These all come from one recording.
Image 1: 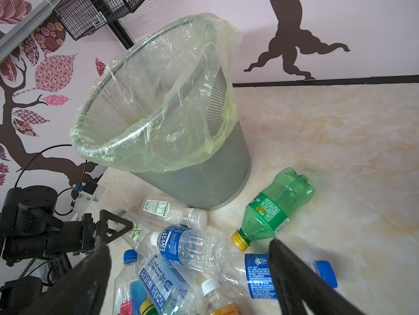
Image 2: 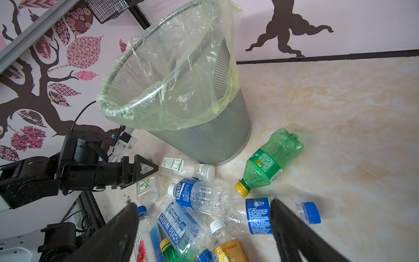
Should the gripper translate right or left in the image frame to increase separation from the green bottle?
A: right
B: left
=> B: left
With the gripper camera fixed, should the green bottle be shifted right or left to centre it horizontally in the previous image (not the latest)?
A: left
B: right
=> A: left
